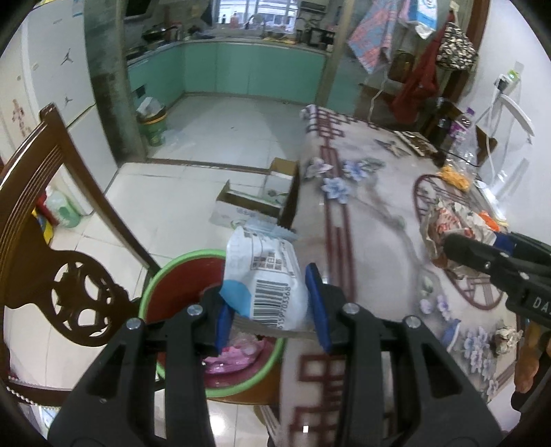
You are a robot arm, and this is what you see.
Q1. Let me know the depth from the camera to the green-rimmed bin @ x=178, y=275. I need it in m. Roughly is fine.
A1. roughly 0.35 metres

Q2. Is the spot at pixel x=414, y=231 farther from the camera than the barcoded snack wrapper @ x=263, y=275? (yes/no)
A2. yes

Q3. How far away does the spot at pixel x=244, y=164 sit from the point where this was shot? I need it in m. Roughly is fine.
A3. roughly 1.51 metres

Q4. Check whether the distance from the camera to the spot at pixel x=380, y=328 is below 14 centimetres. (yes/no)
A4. yes

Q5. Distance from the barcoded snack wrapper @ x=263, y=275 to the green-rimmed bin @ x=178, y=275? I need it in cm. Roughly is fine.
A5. roughly 32 centimetres

